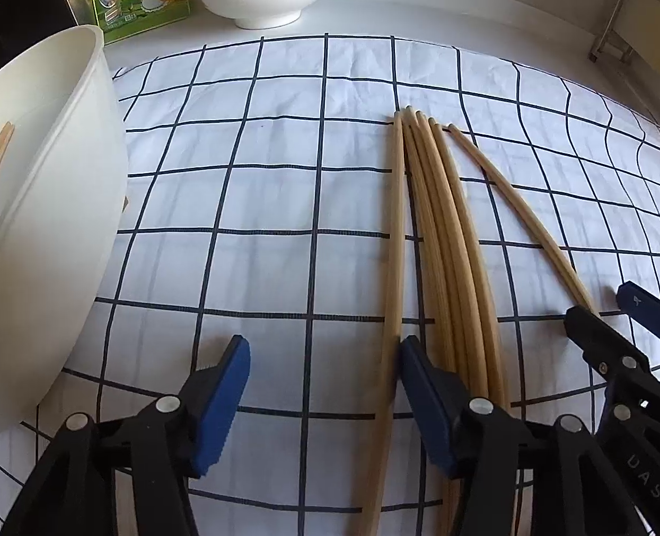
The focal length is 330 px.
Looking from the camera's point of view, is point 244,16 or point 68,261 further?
point 244,16

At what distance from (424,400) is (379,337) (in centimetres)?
4.1

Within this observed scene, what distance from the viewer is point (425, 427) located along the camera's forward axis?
8.2cm

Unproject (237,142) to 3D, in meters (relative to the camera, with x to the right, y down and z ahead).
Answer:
(-0.052, -0.070, 0.167)

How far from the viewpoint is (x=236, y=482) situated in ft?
0.331

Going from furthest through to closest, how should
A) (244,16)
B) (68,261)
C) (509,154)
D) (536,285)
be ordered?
(244,16), (509,154), (536,285), (68,261)

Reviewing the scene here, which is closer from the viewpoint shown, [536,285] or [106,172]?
[106,172]

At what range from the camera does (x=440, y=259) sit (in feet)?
0.446

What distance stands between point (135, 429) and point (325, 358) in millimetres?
76

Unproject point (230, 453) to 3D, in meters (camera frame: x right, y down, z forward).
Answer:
(-0.038, 0.071, 0.106)

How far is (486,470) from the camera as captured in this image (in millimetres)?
54

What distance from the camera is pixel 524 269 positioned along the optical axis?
0.140 m

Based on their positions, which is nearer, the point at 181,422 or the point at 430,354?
the point at 181,422

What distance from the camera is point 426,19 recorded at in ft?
0.844

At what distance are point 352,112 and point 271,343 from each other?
5.50 inches

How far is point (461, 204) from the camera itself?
14.6 cm

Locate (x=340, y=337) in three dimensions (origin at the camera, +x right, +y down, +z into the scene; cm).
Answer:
(0.4, 2.7, 12.5)

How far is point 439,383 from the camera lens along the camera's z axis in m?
0.086

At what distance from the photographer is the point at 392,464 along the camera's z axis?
0.105m

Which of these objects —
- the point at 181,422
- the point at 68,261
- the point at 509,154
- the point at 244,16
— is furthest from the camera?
the point at 244,16

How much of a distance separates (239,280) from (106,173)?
78mm

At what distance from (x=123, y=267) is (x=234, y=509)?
0.121 m

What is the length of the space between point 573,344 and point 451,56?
195 mm
